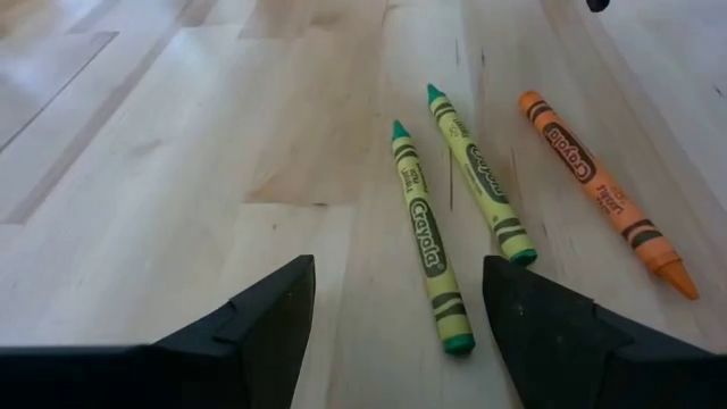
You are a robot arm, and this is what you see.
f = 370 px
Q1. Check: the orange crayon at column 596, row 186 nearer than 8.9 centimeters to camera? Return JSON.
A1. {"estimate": false}

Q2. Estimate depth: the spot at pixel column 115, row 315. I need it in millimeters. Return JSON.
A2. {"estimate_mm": 114}

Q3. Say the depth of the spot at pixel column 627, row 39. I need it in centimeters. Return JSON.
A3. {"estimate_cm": 17.7}

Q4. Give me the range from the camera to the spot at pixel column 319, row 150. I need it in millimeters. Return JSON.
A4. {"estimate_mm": 151}

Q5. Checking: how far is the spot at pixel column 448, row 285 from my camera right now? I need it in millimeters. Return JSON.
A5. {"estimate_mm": 105}

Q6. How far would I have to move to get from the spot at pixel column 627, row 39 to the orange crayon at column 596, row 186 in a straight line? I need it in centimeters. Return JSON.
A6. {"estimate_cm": 10.7}

